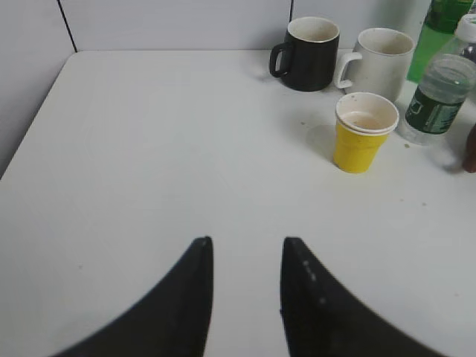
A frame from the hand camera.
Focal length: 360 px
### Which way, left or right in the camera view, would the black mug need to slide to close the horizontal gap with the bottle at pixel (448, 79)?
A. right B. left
A.

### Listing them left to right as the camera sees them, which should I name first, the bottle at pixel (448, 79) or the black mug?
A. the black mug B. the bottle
A.

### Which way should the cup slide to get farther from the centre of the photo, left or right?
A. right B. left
A.

